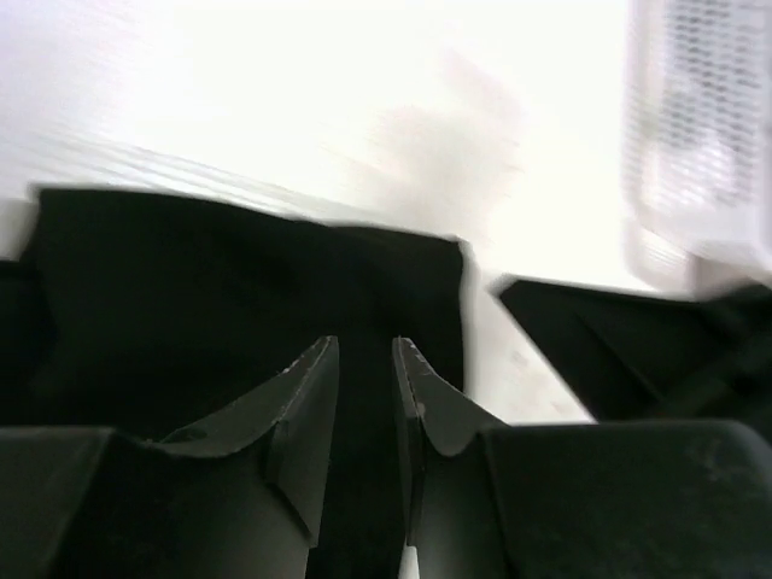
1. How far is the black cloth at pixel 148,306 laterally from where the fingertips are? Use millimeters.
left: 83
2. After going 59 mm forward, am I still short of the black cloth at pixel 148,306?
Nope
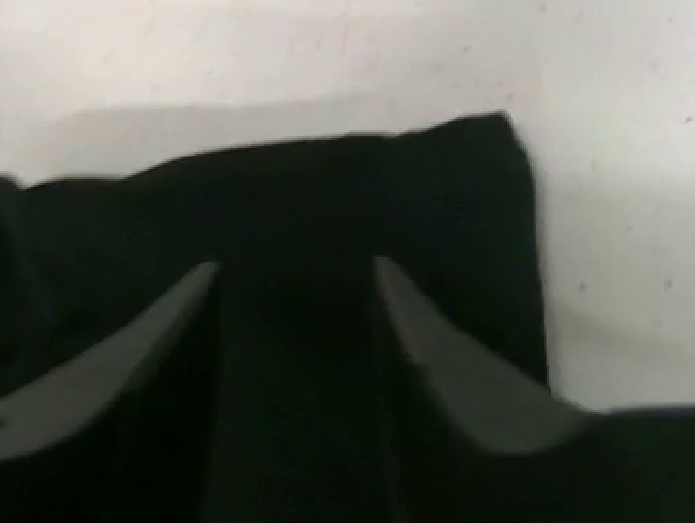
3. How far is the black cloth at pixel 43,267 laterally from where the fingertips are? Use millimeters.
left: 87
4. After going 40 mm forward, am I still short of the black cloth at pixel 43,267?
Yep
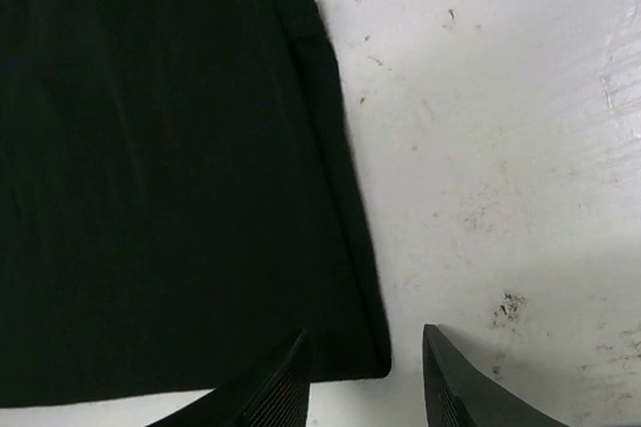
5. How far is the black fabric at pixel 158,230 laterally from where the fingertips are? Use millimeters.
left: 90
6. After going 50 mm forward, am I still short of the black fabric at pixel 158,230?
Yep
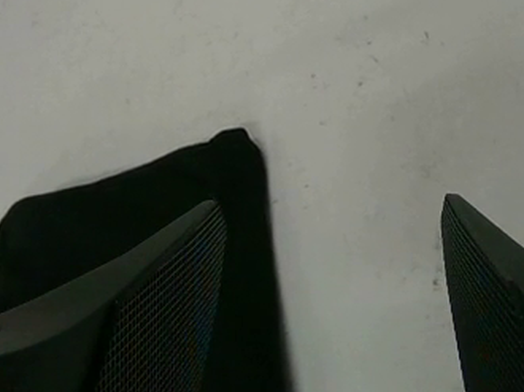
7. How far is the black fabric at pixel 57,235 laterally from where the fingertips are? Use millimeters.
left: 162
